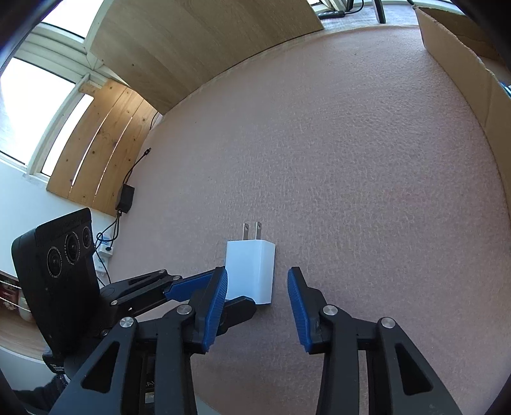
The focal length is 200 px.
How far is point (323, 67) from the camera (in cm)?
18.1
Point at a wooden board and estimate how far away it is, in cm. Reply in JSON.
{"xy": [125, 154], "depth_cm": 52.2}
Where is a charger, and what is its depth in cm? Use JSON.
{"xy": [249, 258], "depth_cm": 13.7}
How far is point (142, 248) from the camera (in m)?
0.310
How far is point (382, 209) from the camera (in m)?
0.113
